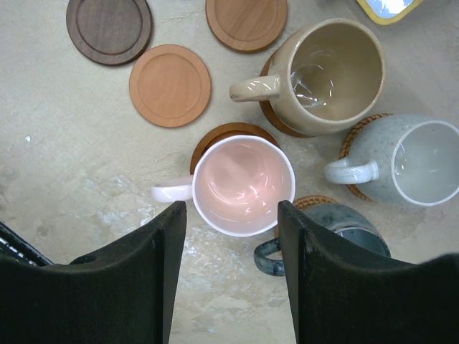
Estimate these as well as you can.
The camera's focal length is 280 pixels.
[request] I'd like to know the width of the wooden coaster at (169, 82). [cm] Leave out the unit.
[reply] 9.0
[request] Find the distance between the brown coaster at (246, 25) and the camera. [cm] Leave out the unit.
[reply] 30.7
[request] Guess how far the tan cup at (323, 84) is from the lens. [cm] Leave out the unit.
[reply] 30.8
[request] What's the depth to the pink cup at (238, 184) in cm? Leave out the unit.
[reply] 32.5
